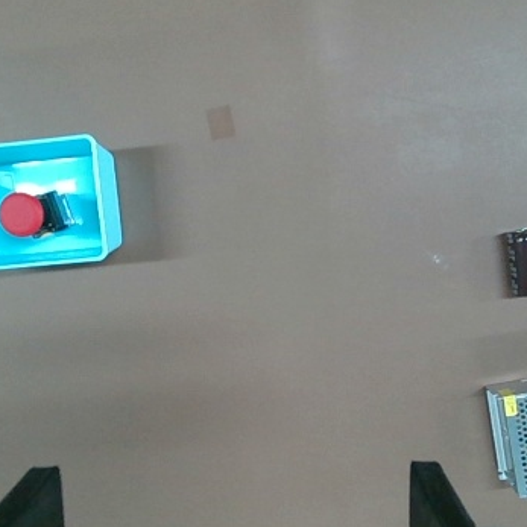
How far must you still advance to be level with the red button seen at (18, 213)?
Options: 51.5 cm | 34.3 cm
34.3 cm
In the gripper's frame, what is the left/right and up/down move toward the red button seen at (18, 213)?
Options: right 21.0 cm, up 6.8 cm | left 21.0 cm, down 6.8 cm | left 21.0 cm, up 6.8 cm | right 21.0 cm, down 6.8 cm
left 21.0 cm, up 6.8 cm
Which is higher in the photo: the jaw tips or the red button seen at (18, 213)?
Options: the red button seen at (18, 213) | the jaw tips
the red button seen at (18, 213)
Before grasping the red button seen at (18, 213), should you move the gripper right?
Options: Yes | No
No
